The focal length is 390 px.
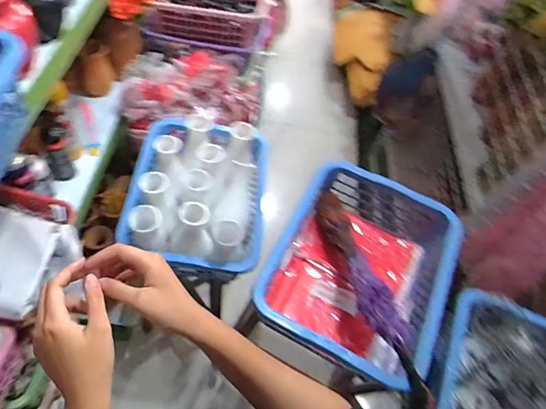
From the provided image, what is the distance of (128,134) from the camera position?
128.4cm

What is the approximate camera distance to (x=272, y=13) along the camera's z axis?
242.0 cm

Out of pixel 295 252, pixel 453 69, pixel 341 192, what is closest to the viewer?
pixel 295 252

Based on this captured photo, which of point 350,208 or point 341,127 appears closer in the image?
point 350,208

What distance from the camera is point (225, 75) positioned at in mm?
1299

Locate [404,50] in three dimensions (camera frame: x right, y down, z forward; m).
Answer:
(0.598, -0.720, 1.946)

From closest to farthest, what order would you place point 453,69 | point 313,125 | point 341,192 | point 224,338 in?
point 224,338, point 341,192, point 453,69, point 313,125

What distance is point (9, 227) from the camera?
710 millimetres

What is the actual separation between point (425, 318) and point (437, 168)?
0.883 meters

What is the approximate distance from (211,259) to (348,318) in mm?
314

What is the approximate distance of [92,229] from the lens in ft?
4.307

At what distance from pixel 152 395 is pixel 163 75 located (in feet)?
3.753

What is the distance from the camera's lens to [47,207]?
2.690 feet

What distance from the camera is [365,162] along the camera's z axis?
7.525 ft

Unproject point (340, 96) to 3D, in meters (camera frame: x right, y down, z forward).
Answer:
(0.381, -0.630, 2.381)

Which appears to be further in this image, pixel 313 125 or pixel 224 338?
pixel 313 125

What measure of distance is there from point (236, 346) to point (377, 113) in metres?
1.746

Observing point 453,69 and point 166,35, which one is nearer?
point 166,35

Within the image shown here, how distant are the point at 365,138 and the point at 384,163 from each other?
259 millimetres

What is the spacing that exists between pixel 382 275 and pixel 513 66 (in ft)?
2.303

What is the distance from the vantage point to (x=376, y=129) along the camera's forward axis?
7.061 feet

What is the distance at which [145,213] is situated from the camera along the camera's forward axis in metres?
0.775

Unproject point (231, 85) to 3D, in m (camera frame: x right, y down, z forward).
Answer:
(-0.146, -0.407, 1.338)
